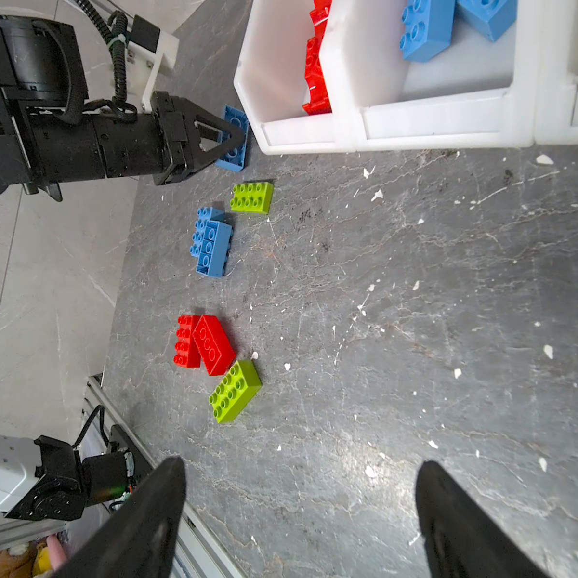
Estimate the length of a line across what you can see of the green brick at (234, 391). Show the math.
True size ≈ 6.7 cm
Edges: (214, 416), (254, 368)
Size in pixels = √((254 − 214)² + (416 − 368)²) = 62 px
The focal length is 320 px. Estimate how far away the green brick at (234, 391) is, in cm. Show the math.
Depth = focal length × true size ÷ size in pixels = 320 × 6.7 ÷ 62 = 34.6 cm
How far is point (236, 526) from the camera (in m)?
0.333
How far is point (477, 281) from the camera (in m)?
0.209
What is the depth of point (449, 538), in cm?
7.4
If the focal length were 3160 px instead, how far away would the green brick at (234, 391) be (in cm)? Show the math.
Depth = focal length × true size ÷ size in pixels = 3160 × 6.7 ÷ 62 = 341.5 cm
